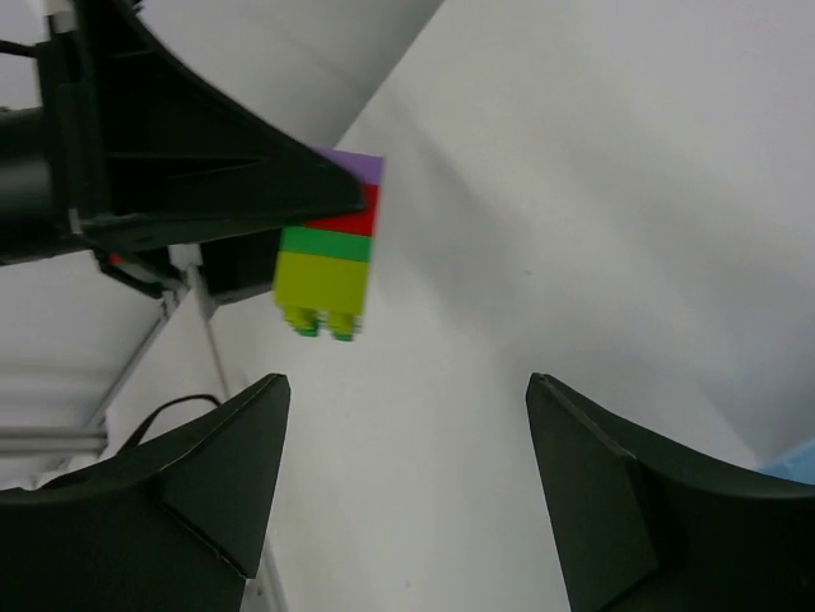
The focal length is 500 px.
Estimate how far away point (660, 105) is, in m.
0.294
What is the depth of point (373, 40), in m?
0.525
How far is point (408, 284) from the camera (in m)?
0.397
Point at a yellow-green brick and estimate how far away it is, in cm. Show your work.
Location: (310, 281)
Edges: (276, 277), (364, 289)
Span in pixels = sqrt((364 - 276)**2 + (289 - 277)**2) = 89 px
Physical span ~ 3.1 cm
Distance = focal length * physical span / span in pixels = 500 * 3.1 / 89 = 17.4 cm
